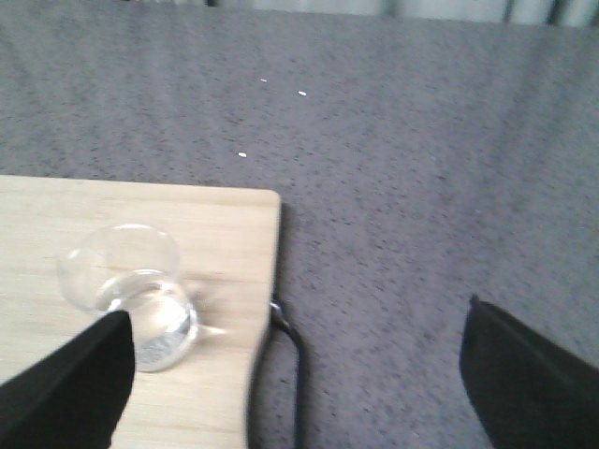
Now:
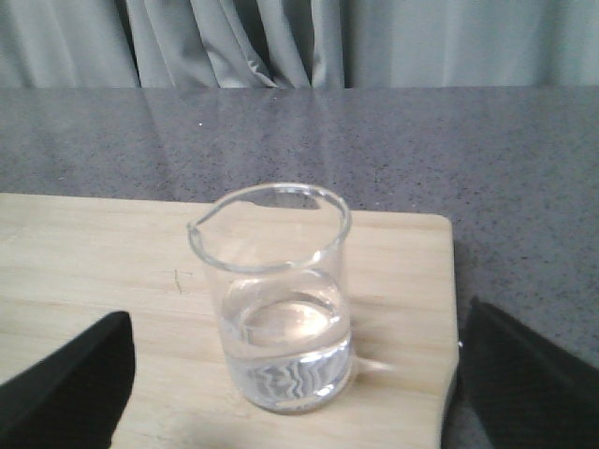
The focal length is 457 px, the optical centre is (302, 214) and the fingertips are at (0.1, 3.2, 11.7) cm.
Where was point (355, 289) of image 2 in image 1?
[202, 267]
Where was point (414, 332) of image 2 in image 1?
[240, 302]
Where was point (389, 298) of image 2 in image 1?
[226, 274]
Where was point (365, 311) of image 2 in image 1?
[208, 286]
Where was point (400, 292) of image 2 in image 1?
[234, 268]
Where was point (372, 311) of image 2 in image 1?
[214, 285]
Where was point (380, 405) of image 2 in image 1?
[214, 359]
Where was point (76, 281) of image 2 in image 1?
out of view
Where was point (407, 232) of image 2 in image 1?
[245, 210]
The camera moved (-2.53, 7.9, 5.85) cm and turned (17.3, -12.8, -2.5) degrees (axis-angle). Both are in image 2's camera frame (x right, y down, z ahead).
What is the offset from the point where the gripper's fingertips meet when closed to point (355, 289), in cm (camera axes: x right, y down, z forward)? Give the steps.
In image 1: (202, 267)
Lens distortion: small
Without the rotation = (202, 267) rotated by (-17.3, 12.8, 2.5) degrees = (297, 411)
Shift in y = 411 − 289 = 122 px
Pixels from centre = 411 − 214 = 197 px
Depth = (focal length × move down − pixels from centre × move ahead) ÷ shift = (457 × 7.9 − 197 × 5.85) ÷ 122 = (3610.3 − 1152.45) ÷ 122 = 2457.85 ÷ 122 = 20.1 cm
Right of the camera = (x − centre x) × depth ÷ focal length = (355 − 302) × 20.1 ÷ 457 = 2.3 cm
Down from the camera = (y − centre y) × depth ÷ focal length = (289 − 214) × 20.1 ÷ 457 = 3.3 cm
From the fingertips = (right, down, depth) − fingertips = (2.3, 3.3, 20.1) − (0.1, 3.2, 11.7) = (2.2, 0.1, 8.4) cm
Between the fingers? no
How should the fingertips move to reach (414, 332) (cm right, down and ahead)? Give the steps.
In image 1: (240, 302)
Lens distortion: small
Without the rotation = (240, 302) rotated by (-17.3, 12.8, 2.5) degrees = (335, 457)
Shift in y = 457 − 332 = 125 px
Pixels from centre = 457 − 214 = 243 px
Depth = (focal length × move down − pixels from centre × move ahead) ÷ shift = (457 × 7.9 − 243 × 5.85) ÷ 125 = (3610.3 − 1421.55) ÷ 125 = 2188.75 ÷ 125 = 17.5 cm
Right of the camera = (x − centre x) × depth ÷ focal length = (414 − 302) × 17.5 ÷ 457 = 4.3 cm
Down from the camera = (y − centre y) × depth ÷ focal length = (332 − 214) × 17.5 ÷ 457 = 4.5 cm
From the fingertips = (right, down, depth) − fingertips = (4.3, 4.5, 17.5) − (0.1, 3.2, 11.7) = (4.2, 1.3, 5.8) cm
Between the fingers? no
